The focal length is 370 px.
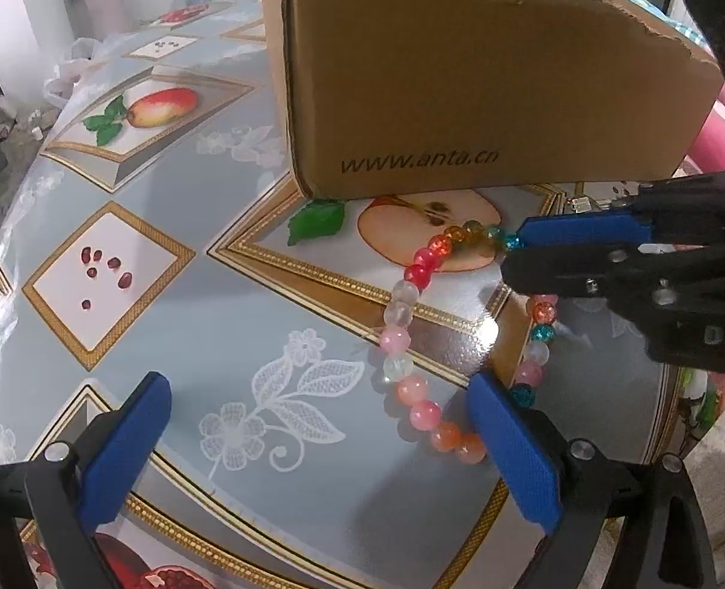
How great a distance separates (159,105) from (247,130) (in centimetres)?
8.5

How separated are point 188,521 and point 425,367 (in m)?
0.095

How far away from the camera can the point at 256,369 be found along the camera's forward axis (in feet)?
0.398

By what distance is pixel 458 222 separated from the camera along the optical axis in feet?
0.547

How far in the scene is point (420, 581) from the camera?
8.8 centimetres

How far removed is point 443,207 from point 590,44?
111mm

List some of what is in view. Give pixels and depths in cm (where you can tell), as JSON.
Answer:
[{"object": "bead bracelet", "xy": [404, 306]}, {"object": "torn cardboard box", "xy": [468, 71], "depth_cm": 12.0}, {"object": "counter", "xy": [257, 312], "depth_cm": 13.3}]

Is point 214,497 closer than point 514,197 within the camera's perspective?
Yes

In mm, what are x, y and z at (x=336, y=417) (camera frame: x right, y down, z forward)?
(-8, 40, 116)

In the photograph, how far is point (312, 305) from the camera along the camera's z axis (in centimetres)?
13.7

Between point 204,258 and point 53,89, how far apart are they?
168.3 centimetres

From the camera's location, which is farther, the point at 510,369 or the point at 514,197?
the point at 514,197

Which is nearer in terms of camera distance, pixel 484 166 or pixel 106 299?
pixel 106 299

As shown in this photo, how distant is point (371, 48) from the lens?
105 millimetres

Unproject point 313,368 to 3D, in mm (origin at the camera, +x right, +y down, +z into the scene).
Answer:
(-16, 25, 124)

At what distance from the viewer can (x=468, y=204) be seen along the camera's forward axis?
173 mm

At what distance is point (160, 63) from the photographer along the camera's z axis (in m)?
0.248

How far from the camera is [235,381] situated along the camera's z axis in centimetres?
11.8
